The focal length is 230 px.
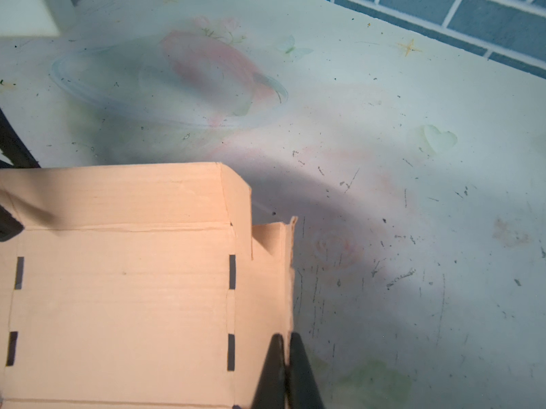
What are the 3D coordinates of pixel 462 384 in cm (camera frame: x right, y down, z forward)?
(12.8, 11.4, 14.5)

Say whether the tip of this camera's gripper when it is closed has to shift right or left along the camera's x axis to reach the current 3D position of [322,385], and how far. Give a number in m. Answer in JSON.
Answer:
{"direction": "right", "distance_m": 0.030}

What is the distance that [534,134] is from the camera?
0.765 feet

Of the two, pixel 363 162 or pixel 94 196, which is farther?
pixel 363 162

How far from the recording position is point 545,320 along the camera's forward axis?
0.16 meters

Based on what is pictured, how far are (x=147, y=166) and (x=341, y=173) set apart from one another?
0.16 m

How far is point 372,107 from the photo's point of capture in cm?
25.2

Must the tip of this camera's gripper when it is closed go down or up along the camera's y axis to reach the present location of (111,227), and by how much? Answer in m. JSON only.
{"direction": "up", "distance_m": 0.039}

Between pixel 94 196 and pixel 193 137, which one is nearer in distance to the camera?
pixel 94 196

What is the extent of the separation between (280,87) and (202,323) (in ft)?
0.77

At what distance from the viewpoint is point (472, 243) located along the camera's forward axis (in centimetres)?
18.6

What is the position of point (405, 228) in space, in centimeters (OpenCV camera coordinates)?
(11.4, 2.0, 19.2)

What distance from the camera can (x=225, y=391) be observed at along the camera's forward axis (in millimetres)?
141

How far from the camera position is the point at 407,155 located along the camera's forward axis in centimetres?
22.4

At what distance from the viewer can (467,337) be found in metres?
0.16

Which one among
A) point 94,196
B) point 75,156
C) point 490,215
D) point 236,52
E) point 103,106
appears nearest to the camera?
point 94,196

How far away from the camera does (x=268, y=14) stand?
0.33m

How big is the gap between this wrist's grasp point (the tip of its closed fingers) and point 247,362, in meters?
0.07

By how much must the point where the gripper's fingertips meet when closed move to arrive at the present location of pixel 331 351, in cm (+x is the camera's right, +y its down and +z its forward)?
(3.7, 4.2, 6.3)

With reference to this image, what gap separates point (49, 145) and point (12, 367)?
0.18 m

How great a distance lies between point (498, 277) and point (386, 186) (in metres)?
0.11

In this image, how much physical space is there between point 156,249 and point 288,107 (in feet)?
0.61

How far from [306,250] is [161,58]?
0.28 meters

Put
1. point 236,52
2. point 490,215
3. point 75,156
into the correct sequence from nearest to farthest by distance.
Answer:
point 490,215, point 75,156, point 236,52

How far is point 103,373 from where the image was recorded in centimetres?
14.7

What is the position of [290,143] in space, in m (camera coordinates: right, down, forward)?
(0.019, -0.056, 0.232)

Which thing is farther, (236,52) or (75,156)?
(236,52)
